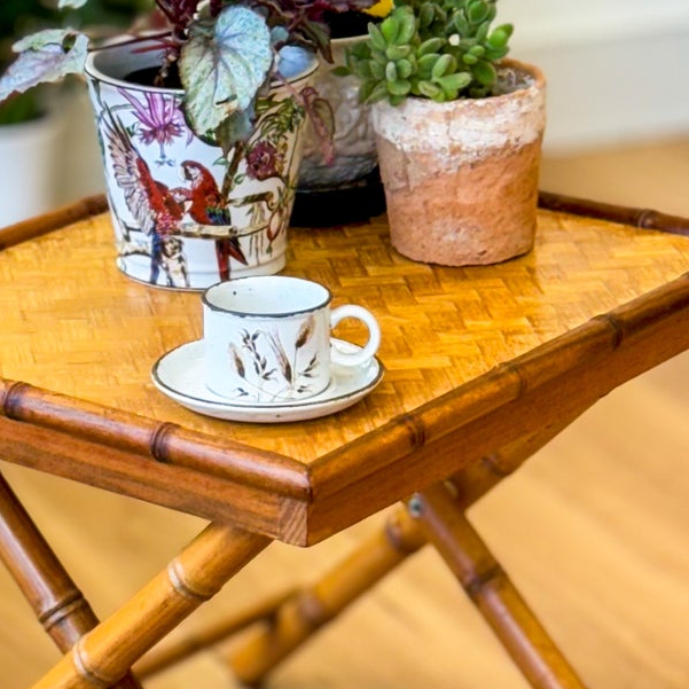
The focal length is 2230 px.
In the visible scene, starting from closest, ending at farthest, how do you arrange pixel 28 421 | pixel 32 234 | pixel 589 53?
pixel 28 421 → pixel 32 234 → pixel 589 53

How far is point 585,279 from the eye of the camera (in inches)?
66.8

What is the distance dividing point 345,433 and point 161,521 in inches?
41.8

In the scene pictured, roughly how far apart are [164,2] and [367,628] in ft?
2.94

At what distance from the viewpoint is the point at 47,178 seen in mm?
3027

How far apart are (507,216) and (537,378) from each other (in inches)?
8.0

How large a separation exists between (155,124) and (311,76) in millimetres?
125

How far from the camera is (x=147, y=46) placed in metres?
1.71

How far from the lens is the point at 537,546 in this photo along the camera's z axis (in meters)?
2.45

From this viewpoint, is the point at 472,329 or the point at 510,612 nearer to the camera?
the point at 472,329

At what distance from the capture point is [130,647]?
5.16 ft

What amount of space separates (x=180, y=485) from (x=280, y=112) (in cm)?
31

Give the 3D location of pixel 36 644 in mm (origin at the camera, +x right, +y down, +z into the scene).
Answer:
(-312, 304, 2238)

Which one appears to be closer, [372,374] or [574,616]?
[372,374]

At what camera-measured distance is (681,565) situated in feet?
7.89

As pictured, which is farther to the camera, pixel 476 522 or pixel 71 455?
pixel 476 522

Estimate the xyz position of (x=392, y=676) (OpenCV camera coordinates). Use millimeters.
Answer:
(48, 330, 2201)

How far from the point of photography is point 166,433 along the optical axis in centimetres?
144

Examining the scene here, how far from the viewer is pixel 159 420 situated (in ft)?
4.80

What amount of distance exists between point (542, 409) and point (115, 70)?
0.44m

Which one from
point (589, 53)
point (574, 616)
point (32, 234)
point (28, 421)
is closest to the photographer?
point (28, 421)

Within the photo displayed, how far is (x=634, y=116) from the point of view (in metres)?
3.67

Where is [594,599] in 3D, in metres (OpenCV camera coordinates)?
(0.26, 0.27, 2.34)
